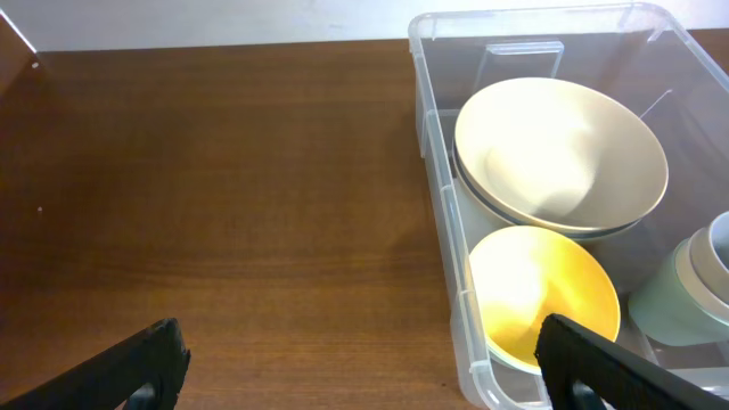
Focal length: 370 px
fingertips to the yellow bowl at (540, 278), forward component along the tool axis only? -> Looking down the gripper's axis, the fingertips are behind the yellow bowl at (540, 278) by 8.2 inches.
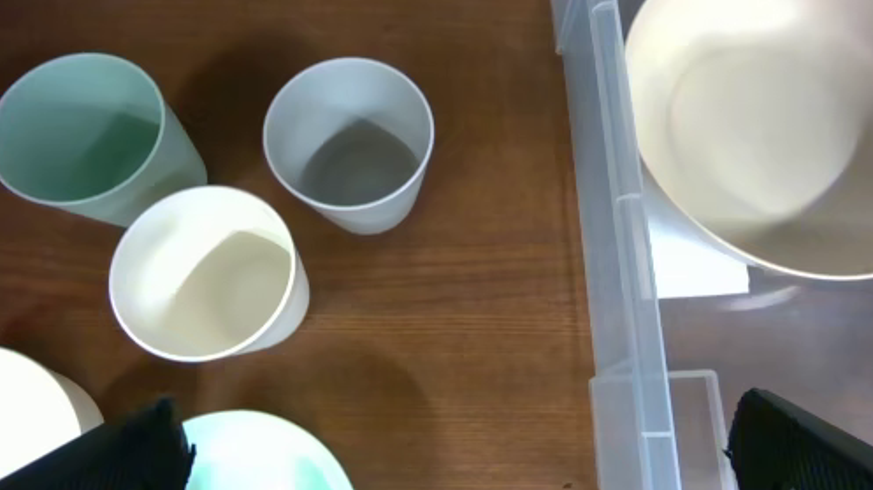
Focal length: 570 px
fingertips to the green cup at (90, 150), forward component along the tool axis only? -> Looking down the gripper's axis, the fingertips are behind the green cup at (90, 150) by 8.8 inches.
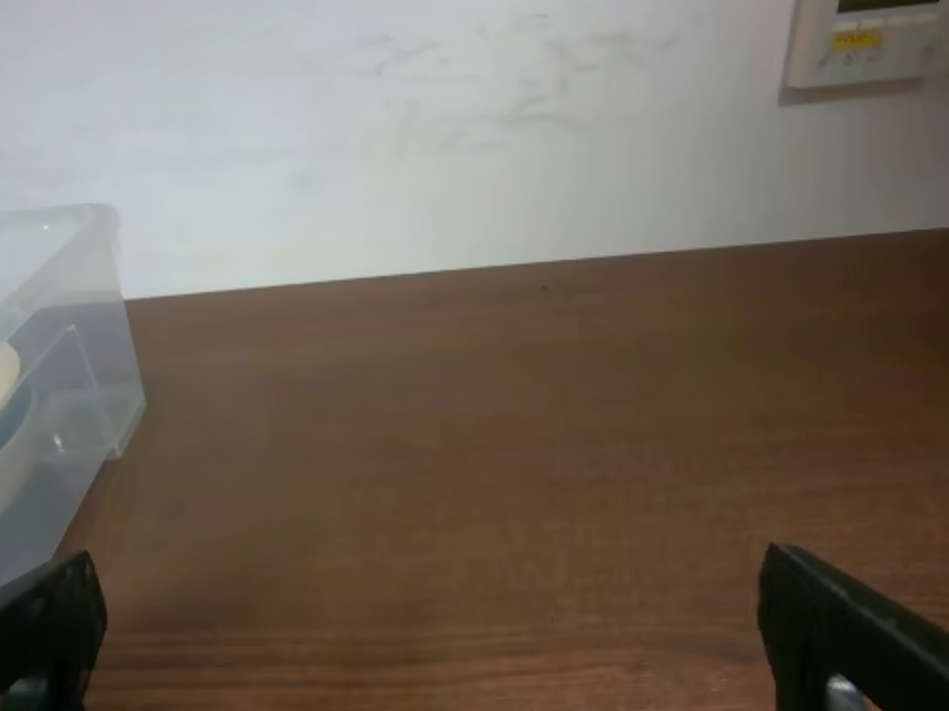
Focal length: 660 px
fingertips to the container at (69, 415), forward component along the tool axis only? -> Looking down the gripper's axis, the fingertips are behind the container at (69, 415) by 9.2 inches.
